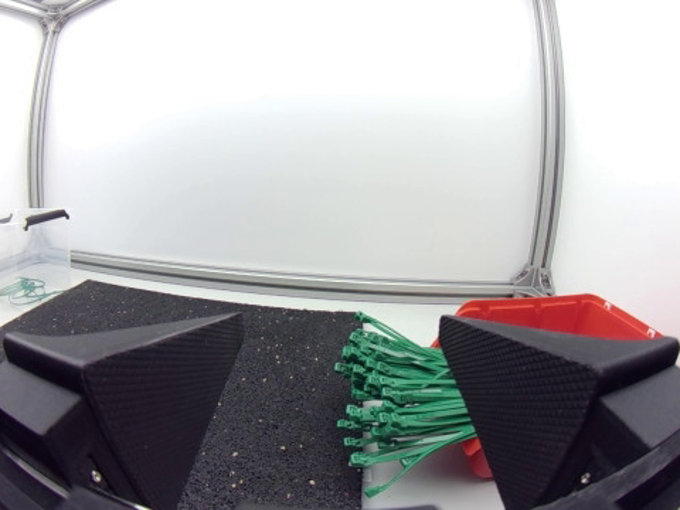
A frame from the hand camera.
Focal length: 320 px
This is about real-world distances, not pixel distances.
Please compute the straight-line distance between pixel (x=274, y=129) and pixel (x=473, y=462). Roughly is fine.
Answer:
~61 cm
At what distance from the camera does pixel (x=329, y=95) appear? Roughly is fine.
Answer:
~56 cm
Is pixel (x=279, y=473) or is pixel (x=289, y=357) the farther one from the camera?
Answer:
pixel (x=289, y=357)
